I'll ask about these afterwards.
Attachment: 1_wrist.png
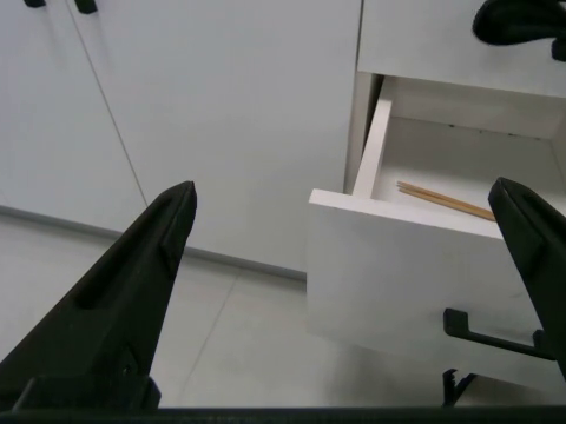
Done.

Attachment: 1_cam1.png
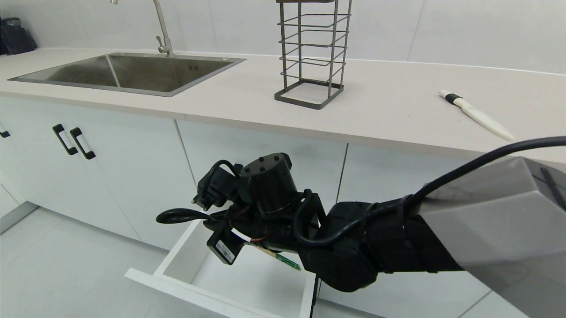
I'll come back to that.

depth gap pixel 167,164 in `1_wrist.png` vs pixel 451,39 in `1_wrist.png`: 26.5 cm
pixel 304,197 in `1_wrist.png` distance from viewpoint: 63.5 cm
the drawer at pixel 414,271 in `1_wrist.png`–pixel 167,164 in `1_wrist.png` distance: 48.9 cm
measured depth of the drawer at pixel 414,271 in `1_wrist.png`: 33.0 cm
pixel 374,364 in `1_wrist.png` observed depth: 72.3 cm
